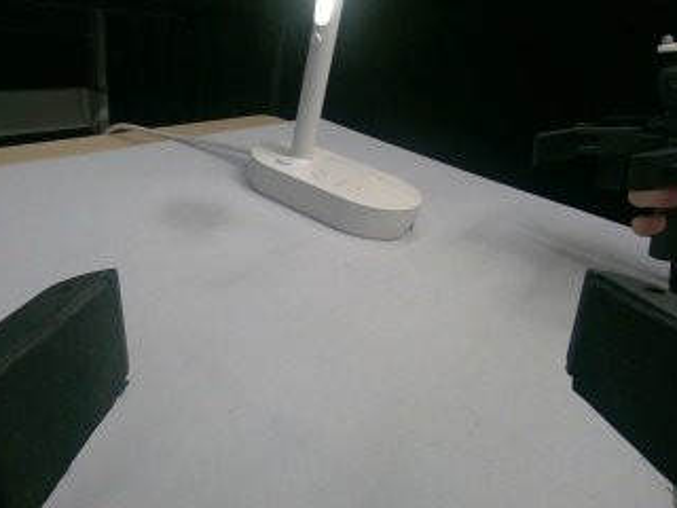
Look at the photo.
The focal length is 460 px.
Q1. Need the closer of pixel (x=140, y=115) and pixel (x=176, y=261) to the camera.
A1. pixel (x=176, y=261)

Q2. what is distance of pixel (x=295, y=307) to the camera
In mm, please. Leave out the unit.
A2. 292

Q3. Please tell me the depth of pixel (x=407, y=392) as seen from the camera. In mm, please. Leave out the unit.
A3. 251

